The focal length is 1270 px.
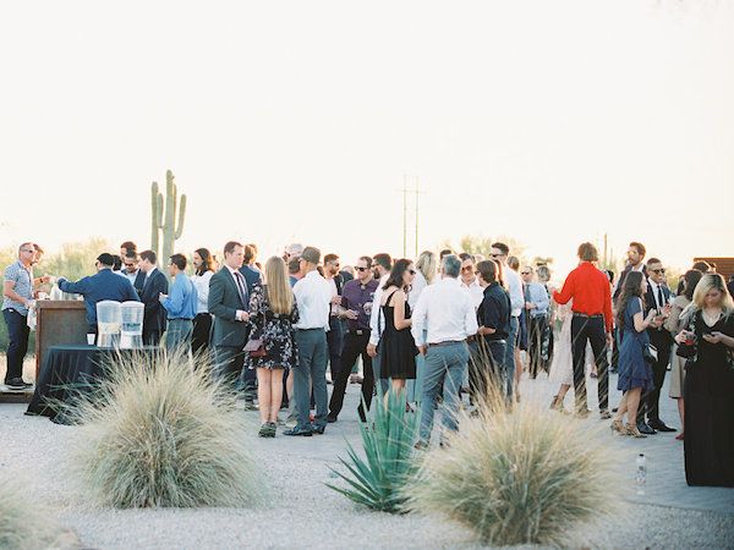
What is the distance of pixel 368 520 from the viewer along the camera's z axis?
28.5 feet

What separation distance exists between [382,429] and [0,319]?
106 ft

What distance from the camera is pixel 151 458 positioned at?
910cm

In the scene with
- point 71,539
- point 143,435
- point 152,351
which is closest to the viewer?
point 71,539

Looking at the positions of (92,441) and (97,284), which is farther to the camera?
(97,284)

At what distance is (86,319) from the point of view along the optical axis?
54.2ft

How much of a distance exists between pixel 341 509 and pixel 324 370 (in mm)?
4787

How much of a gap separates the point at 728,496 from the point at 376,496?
9.80 ft

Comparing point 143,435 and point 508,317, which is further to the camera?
point 508,317

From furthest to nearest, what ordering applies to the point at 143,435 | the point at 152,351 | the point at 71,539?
the point at 152,351 > the point at 143,435 > the point at 71,539

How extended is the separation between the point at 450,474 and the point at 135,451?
8.74ft

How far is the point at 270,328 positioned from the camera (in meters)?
13.2

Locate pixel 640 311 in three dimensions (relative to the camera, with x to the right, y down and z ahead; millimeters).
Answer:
(2932, 387, 13625)

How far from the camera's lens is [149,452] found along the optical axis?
359 inches

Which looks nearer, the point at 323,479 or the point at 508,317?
the point at 323,479

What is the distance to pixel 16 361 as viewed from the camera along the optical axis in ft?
57.1

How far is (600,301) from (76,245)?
138ft

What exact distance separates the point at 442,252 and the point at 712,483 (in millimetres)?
5061

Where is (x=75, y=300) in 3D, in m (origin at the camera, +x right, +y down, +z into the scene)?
(-3.84, 0.33, 16.72)

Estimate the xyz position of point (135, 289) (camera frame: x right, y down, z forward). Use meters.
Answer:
(-3.01, 0.18, 16.52)

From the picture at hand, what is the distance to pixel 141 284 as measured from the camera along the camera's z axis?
17109 millimetres

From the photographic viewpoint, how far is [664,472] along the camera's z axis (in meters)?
11.2

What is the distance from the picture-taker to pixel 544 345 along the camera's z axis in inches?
842
